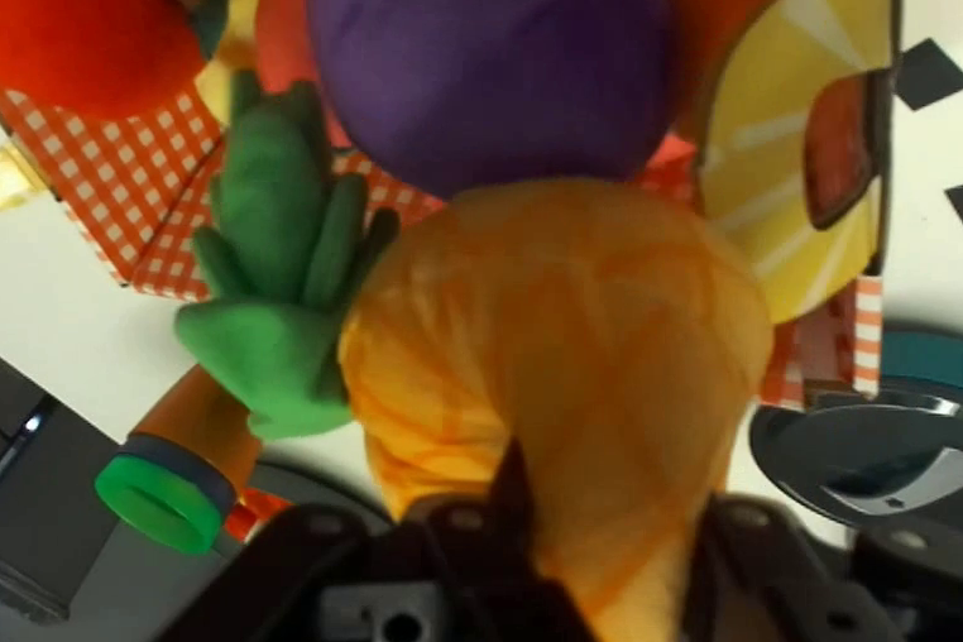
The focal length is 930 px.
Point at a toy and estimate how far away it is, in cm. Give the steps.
Location: (494, 48)
Opposite edges: (314, 48), (671, 48)
Size in pixels = 671 − 314 = 357 px
Real size ≈ 6.6 cm
Distance from the camera = focal length × real size ÷ size in pixels = 930 × 6.6 ÷ 357 = 17.2 cm
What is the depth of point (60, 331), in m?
0.691
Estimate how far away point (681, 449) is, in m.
0.130
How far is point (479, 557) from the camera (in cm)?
11.1
